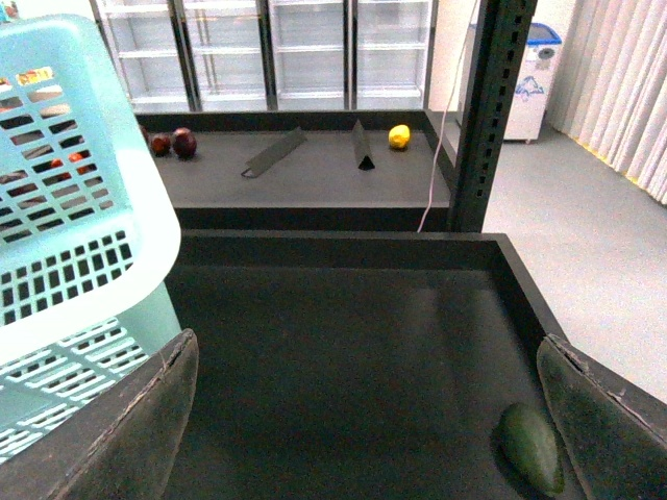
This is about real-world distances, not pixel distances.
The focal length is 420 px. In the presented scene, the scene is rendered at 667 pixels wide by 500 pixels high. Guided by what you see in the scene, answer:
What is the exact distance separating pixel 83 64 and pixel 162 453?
0.298m

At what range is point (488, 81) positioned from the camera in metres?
0.654

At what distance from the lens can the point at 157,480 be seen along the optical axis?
0.081m

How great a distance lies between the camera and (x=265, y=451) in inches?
19.66

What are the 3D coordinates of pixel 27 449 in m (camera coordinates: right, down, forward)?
(-0.046, 0.029, 0.062)

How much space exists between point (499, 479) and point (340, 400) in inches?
8.29

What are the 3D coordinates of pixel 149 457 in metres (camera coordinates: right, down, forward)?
(-0.035, 0.038, 0.077)

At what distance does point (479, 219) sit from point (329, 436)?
49.6 cm

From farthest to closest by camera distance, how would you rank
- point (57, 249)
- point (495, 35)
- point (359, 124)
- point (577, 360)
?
point (359, 124) > point (495, 35) > point (57, 249) > point (577, 360)

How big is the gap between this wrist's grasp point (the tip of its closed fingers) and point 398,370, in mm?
531

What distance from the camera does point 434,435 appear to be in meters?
0.514

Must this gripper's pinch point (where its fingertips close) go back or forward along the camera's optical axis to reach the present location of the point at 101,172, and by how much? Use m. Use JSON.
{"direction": "forward", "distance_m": 0.268}

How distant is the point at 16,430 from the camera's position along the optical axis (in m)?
0.243

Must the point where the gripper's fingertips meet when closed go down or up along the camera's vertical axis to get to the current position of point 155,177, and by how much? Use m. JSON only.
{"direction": "up", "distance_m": 0.061}

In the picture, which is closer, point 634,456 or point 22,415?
point 634,456

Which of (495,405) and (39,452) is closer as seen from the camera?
(39,452)

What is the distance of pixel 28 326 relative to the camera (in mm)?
161

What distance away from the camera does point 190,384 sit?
9.4 cm

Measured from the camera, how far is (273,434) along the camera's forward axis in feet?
1.699

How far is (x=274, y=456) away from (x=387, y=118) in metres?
1.256

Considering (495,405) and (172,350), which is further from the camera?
(495,405)

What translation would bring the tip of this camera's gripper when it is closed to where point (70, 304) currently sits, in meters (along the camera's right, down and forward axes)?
(-0.114, -0.002, 0.066)

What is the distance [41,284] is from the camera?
0.376 metres

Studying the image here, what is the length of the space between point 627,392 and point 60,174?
1.405ft

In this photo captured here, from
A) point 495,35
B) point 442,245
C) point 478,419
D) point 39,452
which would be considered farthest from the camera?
point 442,245

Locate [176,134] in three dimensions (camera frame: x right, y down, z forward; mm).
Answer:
(-495, -379, 1304)

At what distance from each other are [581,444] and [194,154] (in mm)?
1405
